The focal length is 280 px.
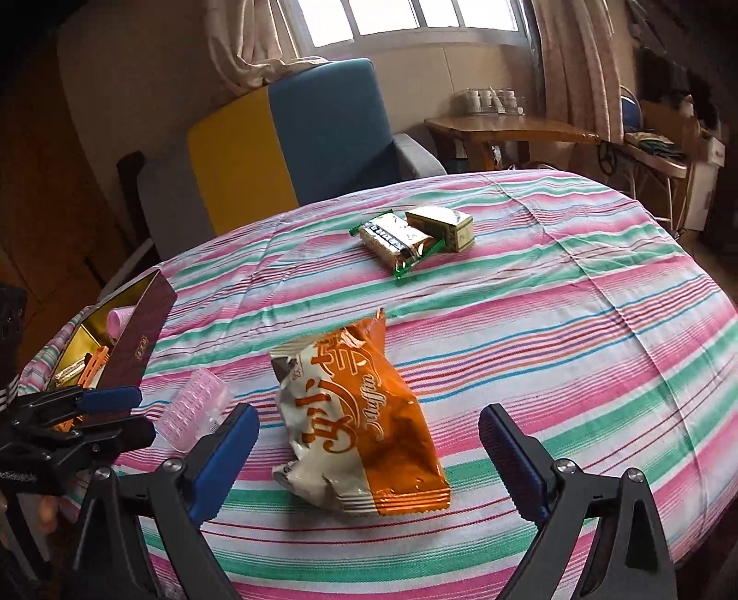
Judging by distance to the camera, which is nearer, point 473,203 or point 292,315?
point 292,315

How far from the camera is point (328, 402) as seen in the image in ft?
0.40

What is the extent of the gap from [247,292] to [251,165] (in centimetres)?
81.0

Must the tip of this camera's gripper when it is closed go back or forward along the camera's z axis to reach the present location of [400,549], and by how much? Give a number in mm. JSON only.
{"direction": "back", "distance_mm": 23}

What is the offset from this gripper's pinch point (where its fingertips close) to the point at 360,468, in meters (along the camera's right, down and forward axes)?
(-0.005, 0.032, -0.007)

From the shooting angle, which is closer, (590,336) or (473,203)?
(590,336)

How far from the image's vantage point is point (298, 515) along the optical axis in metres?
0.13

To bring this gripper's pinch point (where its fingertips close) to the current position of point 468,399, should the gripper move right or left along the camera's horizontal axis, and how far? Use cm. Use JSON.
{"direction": "right", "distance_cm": 5.9}

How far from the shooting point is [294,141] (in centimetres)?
80.7

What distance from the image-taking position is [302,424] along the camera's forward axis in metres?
0.12

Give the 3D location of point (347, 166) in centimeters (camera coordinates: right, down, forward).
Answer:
(-7.2, -53.6, 86.1)

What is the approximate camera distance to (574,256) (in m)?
0.22

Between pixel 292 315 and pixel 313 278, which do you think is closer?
pixel 292 315

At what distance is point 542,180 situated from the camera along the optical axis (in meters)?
0.35

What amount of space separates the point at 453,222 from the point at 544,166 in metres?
0.65

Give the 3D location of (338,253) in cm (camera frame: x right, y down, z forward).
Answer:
(-3.4, -8.2, 32.2)

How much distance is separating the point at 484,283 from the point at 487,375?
9.4 cm

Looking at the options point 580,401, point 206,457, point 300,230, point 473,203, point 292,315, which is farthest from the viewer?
point 300,230

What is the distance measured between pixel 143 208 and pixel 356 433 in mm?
1439

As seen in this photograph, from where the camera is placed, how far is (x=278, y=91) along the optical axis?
70.8cm

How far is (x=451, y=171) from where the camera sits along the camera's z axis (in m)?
1.05

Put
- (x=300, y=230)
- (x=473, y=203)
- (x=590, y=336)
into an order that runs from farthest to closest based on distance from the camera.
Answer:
(x=300, y=230), (x=473, y=203), (x=590, y=336)

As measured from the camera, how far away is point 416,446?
125 mm

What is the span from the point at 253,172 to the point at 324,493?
1052 millimetres

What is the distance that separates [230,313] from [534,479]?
0.31 meters

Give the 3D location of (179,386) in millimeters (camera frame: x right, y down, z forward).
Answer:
(-182, 59, 225)

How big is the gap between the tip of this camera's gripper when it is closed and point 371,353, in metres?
0.03
